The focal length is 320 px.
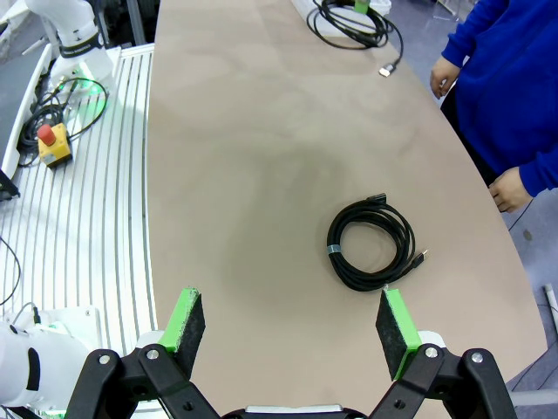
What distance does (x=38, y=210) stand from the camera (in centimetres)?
56.7

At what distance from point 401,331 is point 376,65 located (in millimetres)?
702

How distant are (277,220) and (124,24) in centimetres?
244.6

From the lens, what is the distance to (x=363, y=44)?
26.99 inches

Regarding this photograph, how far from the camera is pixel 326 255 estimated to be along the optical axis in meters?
0.43

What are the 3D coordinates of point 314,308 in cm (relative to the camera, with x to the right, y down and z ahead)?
(4.3, 11.7, 39.0)

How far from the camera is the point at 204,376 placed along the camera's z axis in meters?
0.34

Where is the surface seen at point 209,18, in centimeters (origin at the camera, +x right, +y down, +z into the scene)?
(-18.7, -52.2, 69.6)

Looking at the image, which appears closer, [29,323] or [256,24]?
[29,323]

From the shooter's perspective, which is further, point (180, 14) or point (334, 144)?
point (180, 14)

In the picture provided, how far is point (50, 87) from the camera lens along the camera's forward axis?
72.7cm

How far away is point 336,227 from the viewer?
429 millimetres

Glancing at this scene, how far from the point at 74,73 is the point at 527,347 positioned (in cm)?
121.1

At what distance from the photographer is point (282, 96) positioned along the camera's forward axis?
565mm

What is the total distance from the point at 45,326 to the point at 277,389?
402 mm

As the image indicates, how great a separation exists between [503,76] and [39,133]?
1.04 metres

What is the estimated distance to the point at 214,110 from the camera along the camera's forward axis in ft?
1.75

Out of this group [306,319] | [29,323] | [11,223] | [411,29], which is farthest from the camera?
[411,29]

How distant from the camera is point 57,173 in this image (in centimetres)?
61.5

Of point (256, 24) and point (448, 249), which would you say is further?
point (256, 24)

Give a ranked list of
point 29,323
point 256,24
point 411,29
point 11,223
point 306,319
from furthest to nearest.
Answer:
point 411,29
point 256,24
point 11,223
point 29,323
point 306,319

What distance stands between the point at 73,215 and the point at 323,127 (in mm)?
543

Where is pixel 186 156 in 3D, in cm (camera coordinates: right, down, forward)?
(-15.1, -9.8, 48.2)
